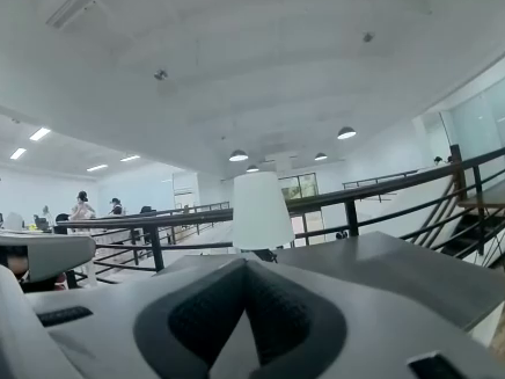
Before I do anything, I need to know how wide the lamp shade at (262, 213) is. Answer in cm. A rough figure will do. About 13 centimetres.
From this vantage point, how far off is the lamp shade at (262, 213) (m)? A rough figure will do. 0.38 metres, roughly.
